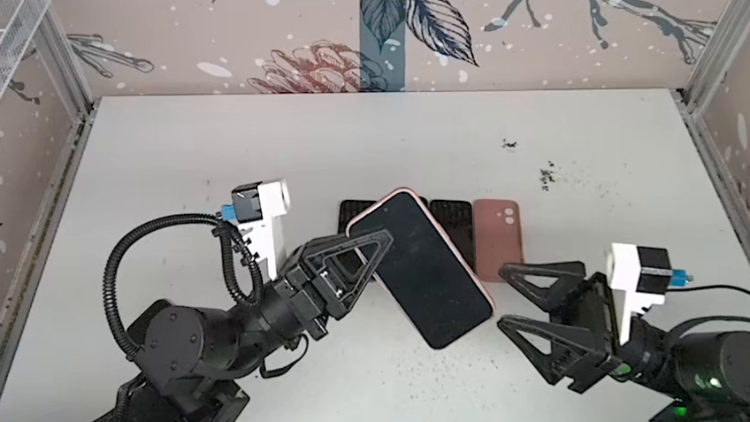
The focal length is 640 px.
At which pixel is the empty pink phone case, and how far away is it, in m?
(498, 224), 1.061 m
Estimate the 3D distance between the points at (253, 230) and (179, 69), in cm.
73.4
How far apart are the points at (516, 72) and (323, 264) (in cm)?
81.0
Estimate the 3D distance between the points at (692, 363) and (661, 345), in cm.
4.2
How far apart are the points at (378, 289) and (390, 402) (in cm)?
35.7
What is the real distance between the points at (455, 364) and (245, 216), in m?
0.470
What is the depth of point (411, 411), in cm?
86.6
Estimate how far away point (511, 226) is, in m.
1.053
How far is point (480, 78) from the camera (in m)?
1.267
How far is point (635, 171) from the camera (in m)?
1.133
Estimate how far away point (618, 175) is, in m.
1.116
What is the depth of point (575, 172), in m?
1.135
